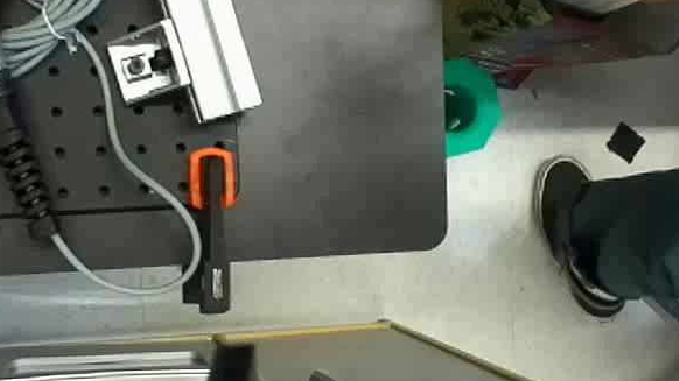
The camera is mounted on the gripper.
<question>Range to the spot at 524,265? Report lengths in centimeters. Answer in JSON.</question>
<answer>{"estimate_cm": 158.7}</answer>
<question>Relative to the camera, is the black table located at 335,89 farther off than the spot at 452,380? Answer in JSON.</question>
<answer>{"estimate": false}</answer>
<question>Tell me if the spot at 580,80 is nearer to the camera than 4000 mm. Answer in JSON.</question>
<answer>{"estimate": true}</answer>
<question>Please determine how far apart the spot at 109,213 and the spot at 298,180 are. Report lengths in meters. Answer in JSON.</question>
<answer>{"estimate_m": 0.146}</answer>
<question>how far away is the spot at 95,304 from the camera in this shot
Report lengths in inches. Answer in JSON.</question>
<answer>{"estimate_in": 53.2}</answer>
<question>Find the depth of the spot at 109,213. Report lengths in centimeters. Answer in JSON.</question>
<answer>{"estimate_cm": 62.6}</answer>
